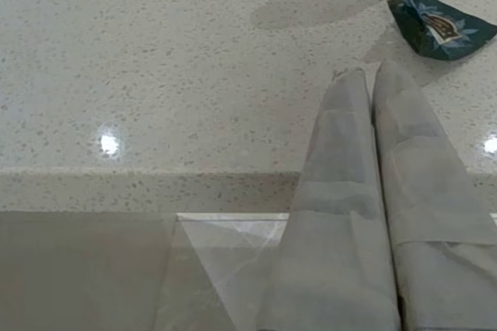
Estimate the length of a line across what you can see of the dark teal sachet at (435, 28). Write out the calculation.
Physical span: about 7.1 cm
Edges: (388, 6), (478, 49)
Apparent span = sqrt((478 - 388)^2 + (49 - 6)^2) = 100 px
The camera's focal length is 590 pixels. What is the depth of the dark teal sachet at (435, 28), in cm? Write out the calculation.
Depth = focal length * physical span / apparent span = 590 * 7.1 / 100 = 41.9 cm
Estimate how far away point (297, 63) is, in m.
0.41
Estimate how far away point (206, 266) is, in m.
1.31
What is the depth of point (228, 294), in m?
1.28
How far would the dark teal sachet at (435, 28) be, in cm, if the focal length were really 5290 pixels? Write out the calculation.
Depth = focal length * physical span / apparent span = 5290 * 7.1 / 100 = 375.6 cm
